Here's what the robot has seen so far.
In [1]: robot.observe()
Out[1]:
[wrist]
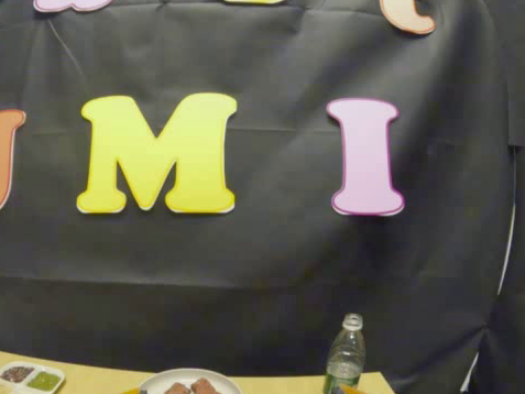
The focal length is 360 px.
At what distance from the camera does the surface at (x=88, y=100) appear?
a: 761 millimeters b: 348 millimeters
a
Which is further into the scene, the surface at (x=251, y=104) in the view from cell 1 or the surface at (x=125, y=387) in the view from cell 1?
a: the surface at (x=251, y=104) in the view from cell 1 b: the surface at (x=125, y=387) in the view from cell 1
a
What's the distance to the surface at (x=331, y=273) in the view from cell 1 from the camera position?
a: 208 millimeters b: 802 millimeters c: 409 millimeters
b
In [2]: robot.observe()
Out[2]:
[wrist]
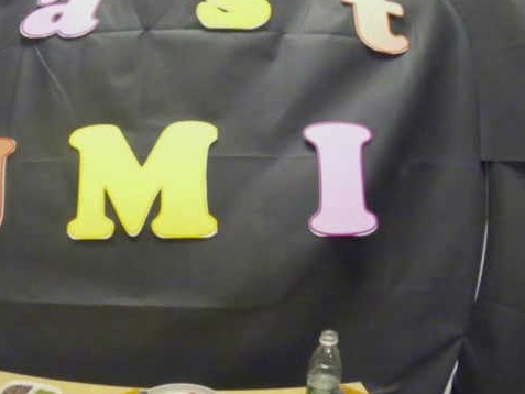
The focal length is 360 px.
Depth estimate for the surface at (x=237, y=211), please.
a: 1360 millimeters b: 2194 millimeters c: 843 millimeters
c
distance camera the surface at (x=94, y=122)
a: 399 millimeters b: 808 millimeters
b
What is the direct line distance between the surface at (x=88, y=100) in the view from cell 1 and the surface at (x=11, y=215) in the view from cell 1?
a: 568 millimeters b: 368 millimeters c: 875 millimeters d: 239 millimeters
b
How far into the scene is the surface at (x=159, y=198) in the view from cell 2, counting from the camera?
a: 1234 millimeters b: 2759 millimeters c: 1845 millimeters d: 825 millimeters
d
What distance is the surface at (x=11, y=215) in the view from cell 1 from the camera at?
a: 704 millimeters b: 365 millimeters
a
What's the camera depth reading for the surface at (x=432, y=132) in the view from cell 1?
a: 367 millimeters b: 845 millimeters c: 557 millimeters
b
